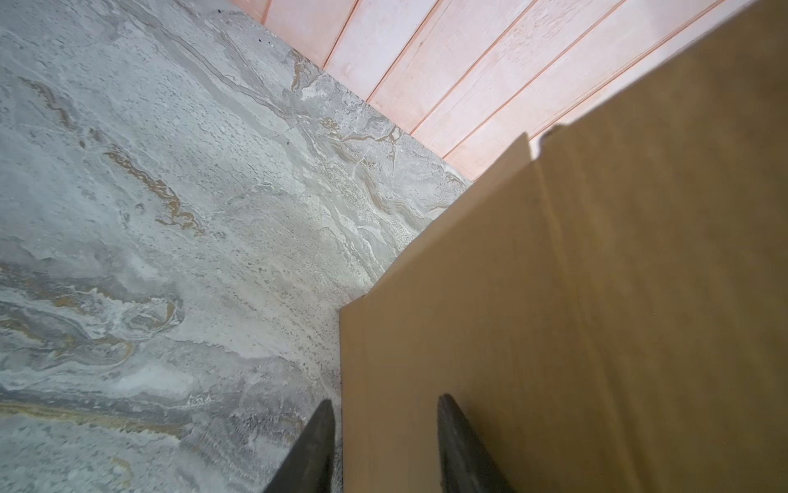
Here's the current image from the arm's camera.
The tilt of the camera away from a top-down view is 45°.
